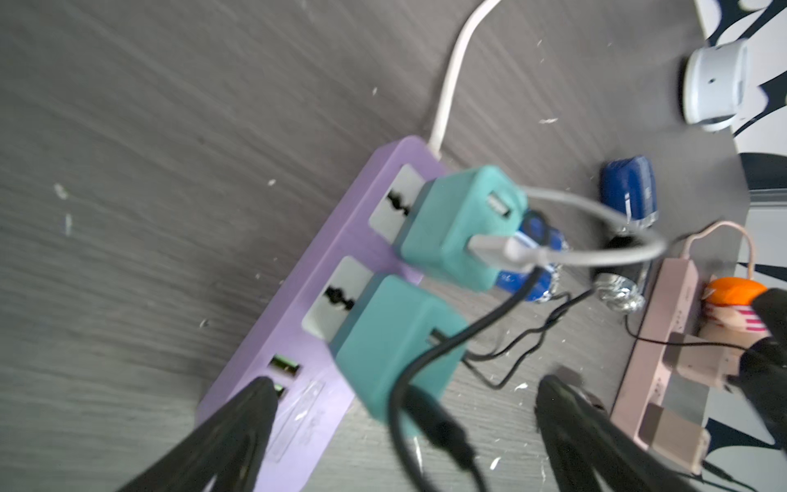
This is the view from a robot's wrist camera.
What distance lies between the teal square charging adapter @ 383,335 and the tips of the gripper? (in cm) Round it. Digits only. 2
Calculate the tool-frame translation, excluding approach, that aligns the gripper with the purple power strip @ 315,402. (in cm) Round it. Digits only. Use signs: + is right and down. [-4, 2]
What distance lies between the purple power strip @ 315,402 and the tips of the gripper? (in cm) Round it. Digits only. 4
